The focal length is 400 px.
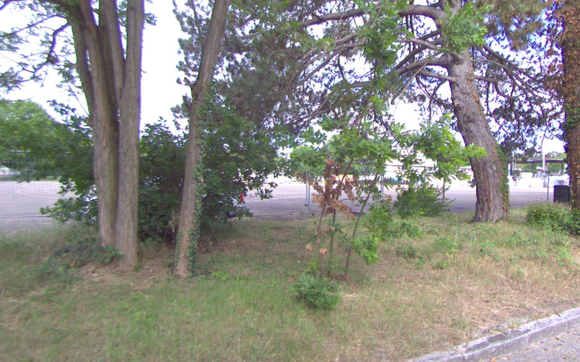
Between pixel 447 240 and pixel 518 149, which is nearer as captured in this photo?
pixel 447 240

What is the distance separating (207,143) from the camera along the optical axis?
21.3 feet

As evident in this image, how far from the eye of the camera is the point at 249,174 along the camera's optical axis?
750 centimetres

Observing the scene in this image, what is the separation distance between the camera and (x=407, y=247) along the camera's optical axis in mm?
6758

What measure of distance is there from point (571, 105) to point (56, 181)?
35.6 ft

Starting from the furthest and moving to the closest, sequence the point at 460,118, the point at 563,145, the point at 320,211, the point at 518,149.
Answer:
the point at 518,149 → the point at 460,118 → the point at 563,145 → the point at 320,211

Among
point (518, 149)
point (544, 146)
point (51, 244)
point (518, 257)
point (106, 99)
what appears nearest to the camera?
point (106, 99)

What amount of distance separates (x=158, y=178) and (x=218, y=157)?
1066 mm

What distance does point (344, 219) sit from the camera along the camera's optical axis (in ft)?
32.6

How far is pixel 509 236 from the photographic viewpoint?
6.79m

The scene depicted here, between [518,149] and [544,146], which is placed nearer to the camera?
[544,146]

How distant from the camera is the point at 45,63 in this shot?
22.9ft

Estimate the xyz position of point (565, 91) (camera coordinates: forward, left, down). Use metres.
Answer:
(8.93, -6.44, -2.01)

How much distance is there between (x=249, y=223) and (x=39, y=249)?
16.6ft

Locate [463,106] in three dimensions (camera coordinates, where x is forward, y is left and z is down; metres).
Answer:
(10.41, -4.63, -1.92)

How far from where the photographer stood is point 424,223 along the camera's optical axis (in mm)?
10033

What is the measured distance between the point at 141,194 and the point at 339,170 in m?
2.71

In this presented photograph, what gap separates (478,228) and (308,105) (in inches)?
339

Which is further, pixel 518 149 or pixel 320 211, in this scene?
pixel 518 149

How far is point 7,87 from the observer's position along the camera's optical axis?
848cm

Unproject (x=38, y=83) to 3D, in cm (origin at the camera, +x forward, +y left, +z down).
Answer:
(784, 465, -174)

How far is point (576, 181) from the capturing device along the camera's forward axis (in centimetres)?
879

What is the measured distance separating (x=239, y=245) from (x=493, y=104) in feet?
38.4
